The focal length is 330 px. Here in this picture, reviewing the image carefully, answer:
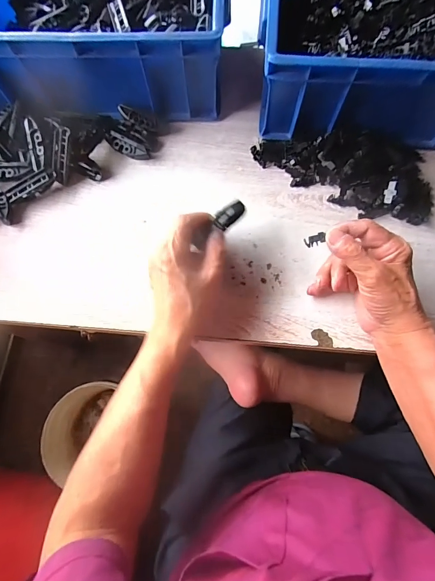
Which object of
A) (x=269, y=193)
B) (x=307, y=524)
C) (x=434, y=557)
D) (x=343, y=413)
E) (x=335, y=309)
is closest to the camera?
(x=434, y=557)

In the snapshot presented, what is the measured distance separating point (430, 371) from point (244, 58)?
50.1 centimetres

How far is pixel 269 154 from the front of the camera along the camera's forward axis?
1.504ft

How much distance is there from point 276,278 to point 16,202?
1.165 feet

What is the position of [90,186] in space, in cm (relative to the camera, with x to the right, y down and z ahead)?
(-17.3, -14.2, 45.6)

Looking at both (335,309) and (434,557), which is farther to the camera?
(335,309)

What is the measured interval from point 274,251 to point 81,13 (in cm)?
41.4

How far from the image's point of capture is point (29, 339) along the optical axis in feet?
3.715

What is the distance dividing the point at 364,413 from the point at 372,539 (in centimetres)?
28.9

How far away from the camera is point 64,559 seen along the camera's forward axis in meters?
0.283

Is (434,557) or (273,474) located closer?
(434,557)

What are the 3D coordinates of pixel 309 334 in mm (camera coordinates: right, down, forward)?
(110, 53, 396)

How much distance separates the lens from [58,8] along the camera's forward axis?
45.8cm

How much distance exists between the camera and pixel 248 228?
1.422ft

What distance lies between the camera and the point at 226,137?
480 millimetres

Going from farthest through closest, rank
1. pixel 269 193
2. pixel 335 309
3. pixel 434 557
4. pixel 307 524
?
pixel 269 193
pixel 335 309
pixel 307 524
pixel 434 557

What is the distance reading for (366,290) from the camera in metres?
0.325

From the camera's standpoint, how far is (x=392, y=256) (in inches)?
13.11

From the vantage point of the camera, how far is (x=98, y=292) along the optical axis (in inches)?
17.05

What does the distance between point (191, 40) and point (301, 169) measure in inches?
7.95

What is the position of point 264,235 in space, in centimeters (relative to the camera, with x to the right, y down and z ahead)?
(6.0, -7.1, 43.2)

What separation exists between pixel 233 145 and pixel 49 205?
26.7 centimetres

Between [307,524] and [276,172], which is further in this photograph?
[276,172]
